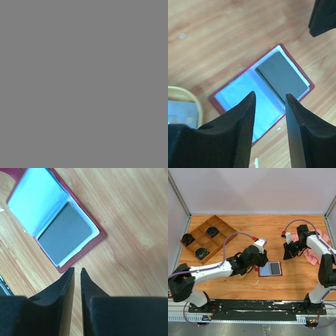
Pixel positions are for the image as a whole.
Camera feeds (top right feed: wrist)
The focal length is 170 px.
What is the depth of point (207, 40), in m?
0.279
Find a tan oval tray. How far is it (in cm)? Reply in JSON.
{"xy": [177, 92], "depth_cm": 23.5}
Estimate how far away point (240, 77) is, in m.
0.277
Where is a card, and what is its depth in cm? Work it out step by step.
Pixel: (282, 76)
Edge pixels: (266, 60), (297, 98)
Apparent size = sqrt((297 - 266)^2 + (98 - 60)^2) = 49 px
Real size: about 8.4 cm
Depth = focal length * real size / apparent size = 170 * 8.4 / 49 = 29.1 cm
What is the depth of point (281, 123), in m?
0.290
